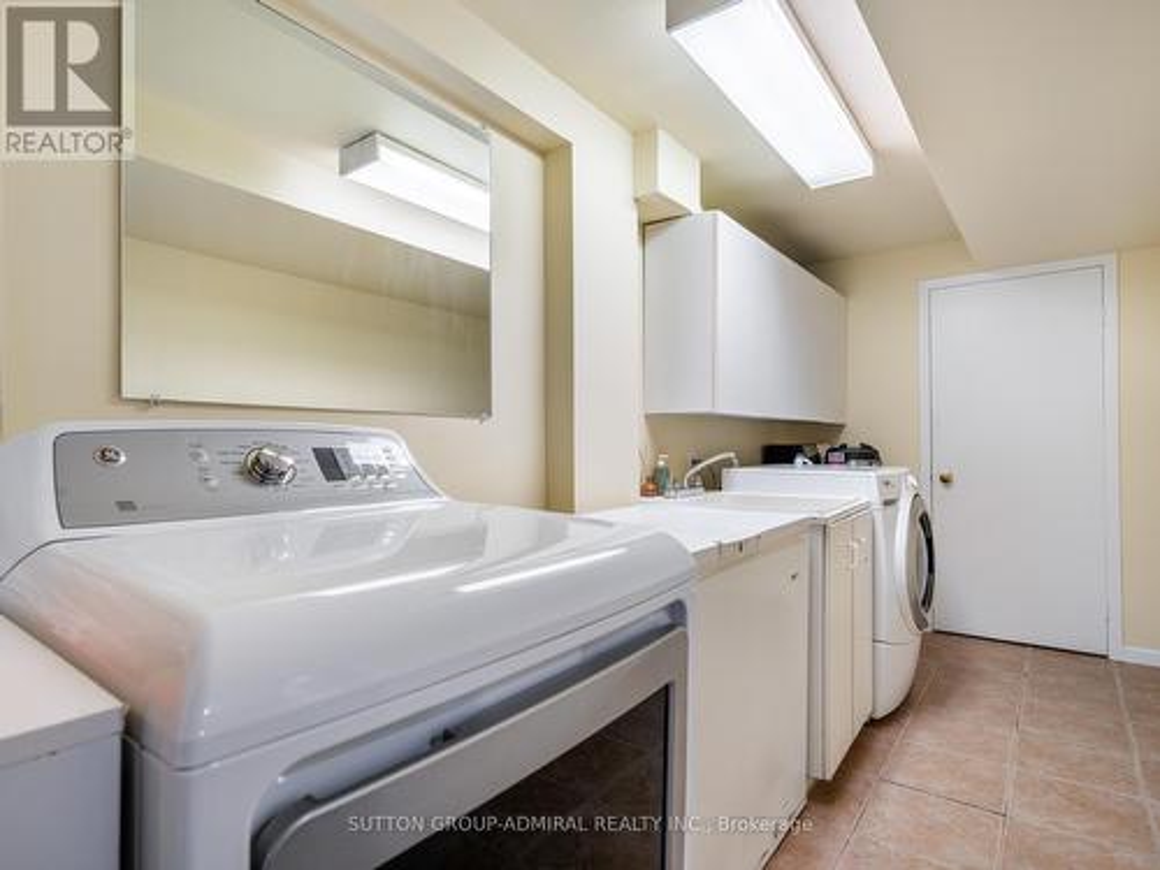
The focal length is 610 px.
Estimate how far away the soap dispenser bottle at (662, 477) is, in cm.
254.1
